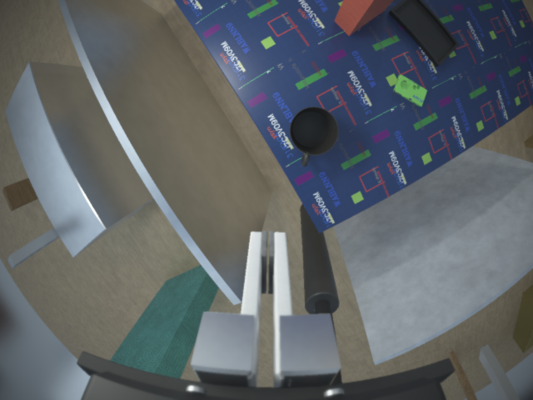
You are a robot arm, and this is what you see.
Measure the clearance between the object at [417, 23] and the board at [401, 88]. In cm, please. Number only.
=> 6.6
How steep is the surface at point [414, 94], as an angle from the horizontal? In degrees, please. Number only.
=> 0
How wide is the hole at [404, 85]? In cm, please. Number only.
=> 2.0
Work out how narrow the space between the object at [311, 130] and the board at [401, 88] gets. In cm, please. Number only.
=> 15.7
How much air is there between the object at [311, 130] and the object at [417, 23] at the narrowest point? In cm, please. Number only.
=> 27.3
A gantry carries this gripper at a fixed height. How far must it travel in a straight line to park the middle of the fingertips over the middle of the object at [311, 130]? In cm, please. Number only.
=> 6.5
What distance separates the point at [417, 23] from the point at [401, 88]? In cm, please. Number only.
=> 16.5
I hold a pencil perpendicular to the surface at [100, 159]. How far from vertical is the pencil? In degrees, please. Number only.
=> 90
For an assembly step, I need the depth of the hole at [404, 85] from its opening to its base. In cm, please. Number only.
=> 0.7
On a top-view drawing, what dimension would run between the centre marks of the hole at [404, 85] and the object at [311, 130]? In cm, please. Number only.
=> 22.2
